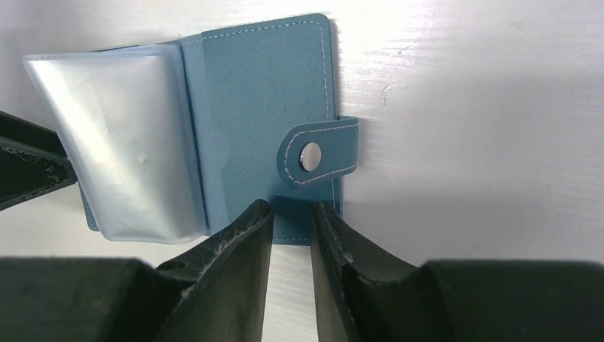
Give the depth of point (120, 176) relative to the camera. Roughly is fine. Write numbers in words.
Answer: Six inches
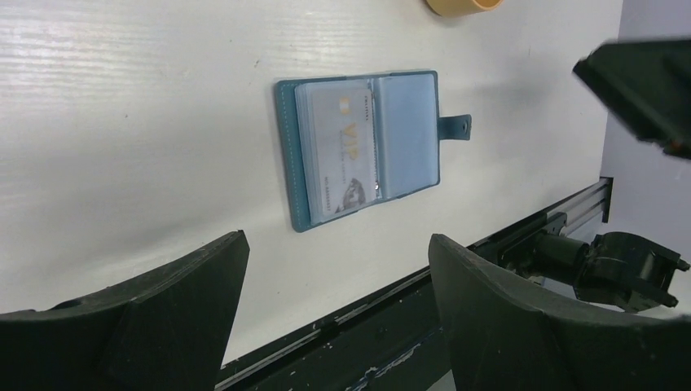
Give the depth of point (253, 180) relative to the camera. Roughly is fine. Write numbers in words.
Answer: Nine inches
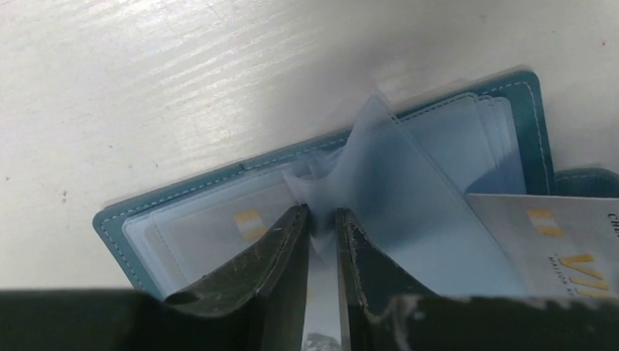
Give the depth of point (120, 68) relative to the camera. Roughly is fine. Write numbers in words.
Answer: Five inches
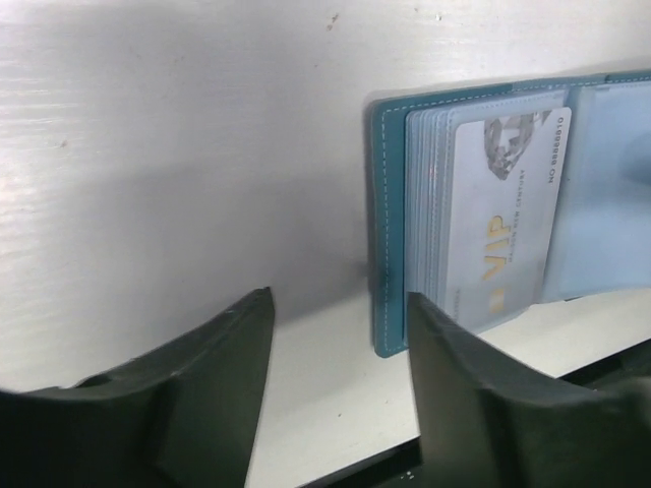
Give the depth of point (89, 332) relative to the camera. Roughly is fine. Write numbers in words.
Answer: Five inches
